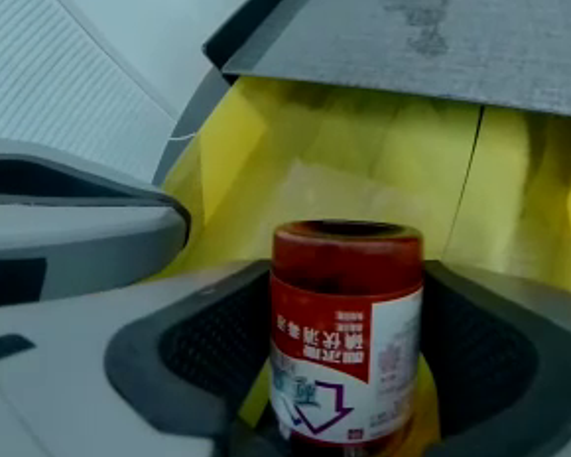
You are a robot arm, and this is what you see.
- Estimate how far from the lens the point at x=152, y=48 is.
1: 71 cm
2: 44 cm
- 1
- Which one is less deep in the scene, the point at x=241, y=194 or the point at x=306, y=304?
1: the point at x=241, y=194
2: the point at x=306, y=304
- 2
- What depth does the camera see the small red bottle located at x=345, y=375 at?
1: 17 cm
2: 36 cm
3: 8 cm
4: 4 cm
- 3
